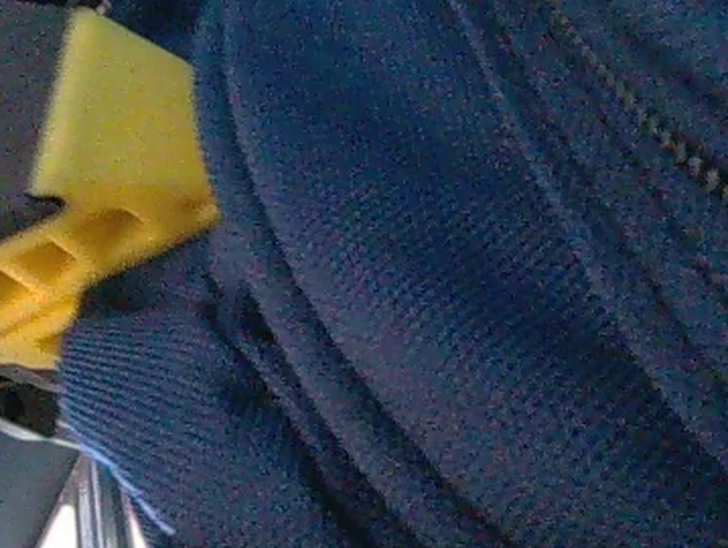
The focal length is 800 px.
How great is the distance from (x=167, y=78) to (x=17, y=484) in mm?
651

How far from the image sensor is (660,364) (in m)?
0.077

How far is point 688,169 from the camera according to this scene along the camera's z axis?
80 mm

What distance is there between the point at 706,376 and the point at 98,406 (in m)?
0.073

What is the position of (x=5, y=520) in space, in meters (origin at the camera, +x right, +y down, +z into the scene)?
(-0.331, 0.226, 0.685)

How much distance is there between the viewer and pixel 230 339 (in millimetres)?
101

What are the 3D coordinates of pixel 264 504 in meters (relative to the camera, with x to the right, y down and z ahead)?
(-0.011, 0.025, 0.085)

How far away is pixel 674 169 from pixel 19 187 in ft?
0.283

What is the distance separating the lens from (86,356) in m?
0.108

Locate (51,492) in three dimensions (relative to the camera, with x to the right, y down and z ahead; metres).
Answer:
(-0.286, 0.199, 0.689)

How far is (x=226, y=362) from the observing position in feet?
0.321

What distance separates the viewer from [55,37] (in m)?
0.126

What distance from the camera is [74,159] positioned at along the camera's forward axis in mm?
115

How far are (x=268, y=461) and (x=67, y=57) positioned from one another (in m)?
0.073

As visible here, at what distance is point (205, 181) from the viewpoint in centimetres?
12.5

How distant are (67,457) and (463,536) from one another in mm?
680

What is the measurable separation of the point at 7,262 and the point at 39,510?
0.658 meters

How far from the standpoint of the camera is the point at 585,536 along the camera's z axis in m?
0.071
